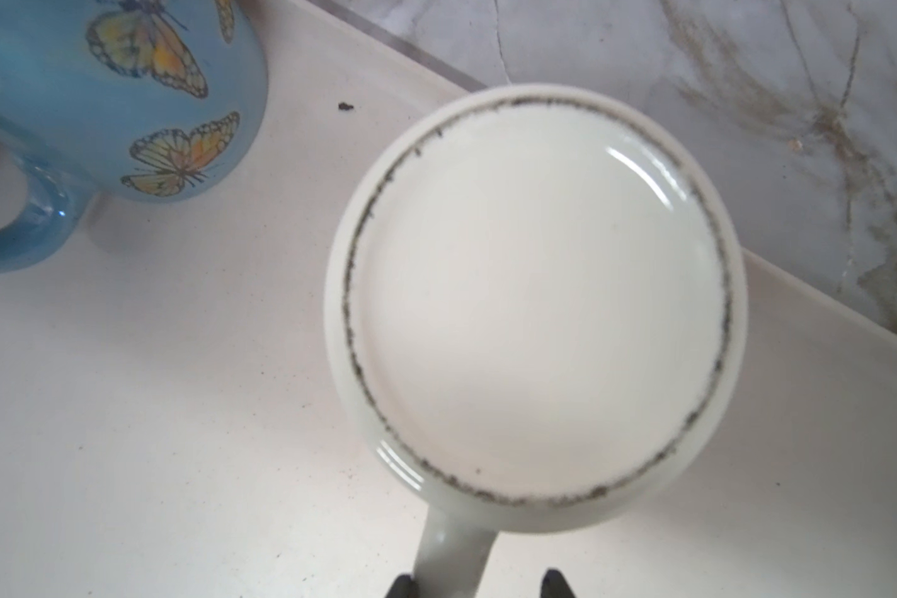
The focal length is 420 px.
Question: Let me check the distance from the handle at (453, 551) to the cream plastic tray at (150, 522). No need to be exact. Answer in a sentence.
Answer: Measured point to point, the handle at (453, 551) and the cream plastic tray at (150, 522) are 0.14 meters apart.

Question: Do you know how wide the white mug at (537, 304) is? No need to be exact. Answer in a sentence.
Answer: From the image, the width of the white mug at (537, 304) is estimated at 0.07 meters.

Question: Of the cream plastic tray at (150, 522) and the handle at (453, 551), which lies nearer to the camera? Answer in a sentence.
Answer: Between the cream plastic tray at (150, 522) and the handle at (453, 551), the one that comes first in depth is the handle.

